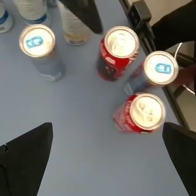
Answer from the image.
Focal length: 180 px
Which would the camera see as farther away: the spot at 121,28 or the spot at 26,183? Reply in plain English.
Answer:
It's the spot at 121,28.
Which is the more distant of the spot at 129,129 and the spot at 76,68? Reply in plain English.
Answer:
My answer is the spot at 76,68.
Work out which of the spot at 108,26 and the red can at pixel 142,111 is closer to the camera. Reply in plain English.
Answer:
The red can at pixel 142,111, it seems.
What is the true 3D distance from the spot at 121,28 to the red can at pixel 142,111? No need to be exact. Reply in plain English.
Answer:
Approximately 14 centimeters.
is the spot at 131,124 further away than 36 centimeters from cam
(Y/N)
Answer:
N
